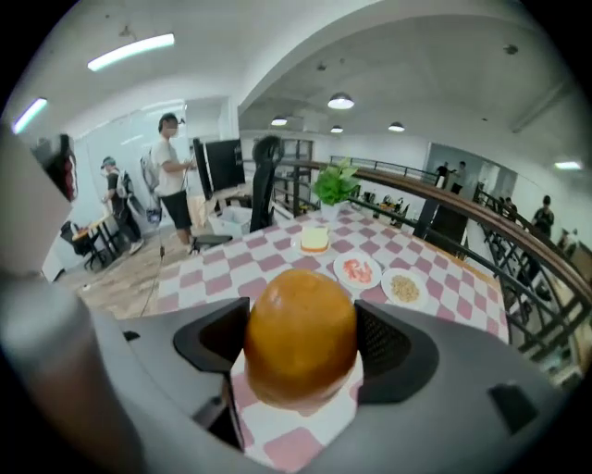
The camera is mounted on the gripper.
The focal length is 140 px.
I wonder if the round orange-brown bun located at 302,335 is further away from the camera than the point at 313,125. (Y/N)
N
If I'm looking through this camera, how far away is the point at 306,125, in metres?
That's 4.716 m.
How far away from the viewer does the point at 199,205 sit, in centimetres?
Estimated at 116.2 cm.
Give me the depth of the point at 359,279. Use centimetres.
About 38.4 cm from the camera.
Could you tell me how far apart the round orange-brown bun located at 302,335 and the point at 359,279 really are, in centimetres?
Looks like 37.8 cm.
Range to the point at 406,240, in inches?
Depth: 21.9 in.
